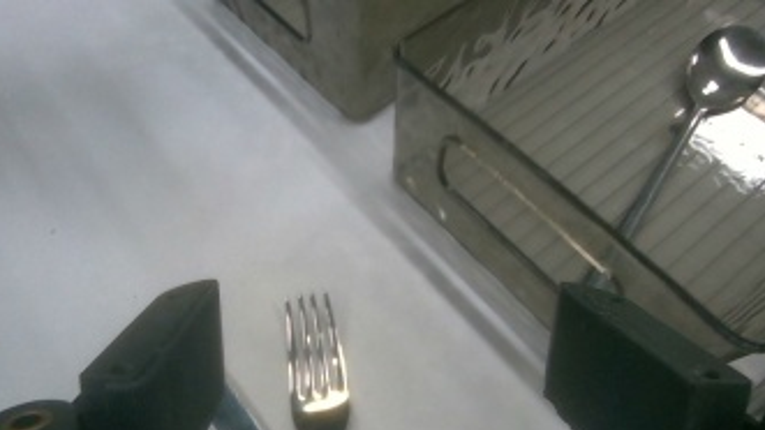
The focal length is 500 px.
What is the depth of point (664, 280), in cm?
14.2
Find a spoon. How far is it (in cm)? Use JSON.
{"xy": [729, 65], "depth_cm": 24.6}
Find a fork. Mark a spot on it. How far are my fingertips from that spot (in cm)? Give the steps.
Where the fingertips would meet: at (378, 316), depth ≈ 11.2 cm
Fork: at (317, 366), depth ≈ 21.5 cm
Ahead = object depth − fingertip depth = 21.5 − 11.2 = 10.3 cm
Right of the fingertips ≈ -1.8 cm
Down from the fingertips ≈ 2.9 cm
Distance = √(ahead² + right² + down²) = √(10.3² + (-1.8)² + 2.9²) = 10.9 cm
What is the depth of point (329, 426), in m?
0.20
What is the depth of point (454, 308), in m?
0.22
